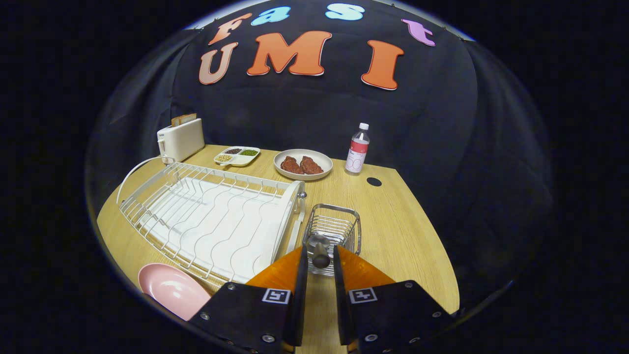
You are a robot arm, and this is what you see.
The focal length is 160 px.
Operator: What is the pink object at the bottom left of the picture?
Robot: A pink bowl or dish
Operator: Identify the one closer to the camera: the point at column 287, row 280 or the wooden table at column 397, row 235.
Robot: The point at column 287, row 280.
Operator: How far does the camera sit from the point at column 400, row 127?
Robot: 559 mm.
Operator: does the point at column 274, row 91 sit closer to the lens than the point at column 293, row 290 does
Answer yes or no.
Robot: No.
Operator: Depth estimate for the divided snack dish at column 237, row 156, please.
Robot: 505 mm.
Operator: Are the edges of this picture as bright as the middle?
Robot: No, the edges fade to black around a rounded fisheye view.
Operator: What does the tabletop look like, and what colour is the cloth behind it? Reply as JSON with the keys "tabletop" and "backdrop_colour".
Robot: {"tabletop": "light wood", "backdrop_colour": "black"}
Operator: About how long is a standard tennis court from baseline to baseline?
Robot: A standard tennis court is about 23.8 metres (78 feet) long.
